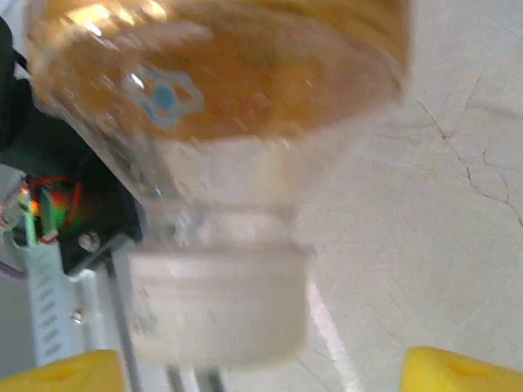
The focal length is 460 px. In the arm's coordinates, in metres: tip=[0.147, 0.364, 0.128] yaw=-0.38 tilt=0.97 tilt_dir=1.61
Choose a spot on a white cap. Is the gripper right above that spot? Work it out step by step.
White cap: pixel (219, 304)
Going straight down, the gripper lands at: (261, 372)
Error right in the picture: about 0.012 m (measured in the arm's xy plane; from this camera angle, the point appears left of the landing spot)
Error up in the picture: about 0.008 m
Picture right, in the arm's axes = (cos(yaw), sin(yaw)) = (cos(-0.38), sin(-0.38)) = (0.929, -0.371)
Picture up, in the arm's axes = (-sin(yaw), cos(yaw)) = (0.371, 0.929)
Move = error right * picture right + error up * picture up = 0.012 * (0.929, -0.371) + 0.008 * (0.371, 0.929) = (0.014, 0.003) m
New position = tip + move = (0.147, 0.364) + (0.014, 0.003) = (0.161, 0.367) m
Distance to move = sqrt(0.014^2 + 0.003^2) = 0.014 m
Lined up (within 0.02 m)? 0.014 < 0.02, so yes
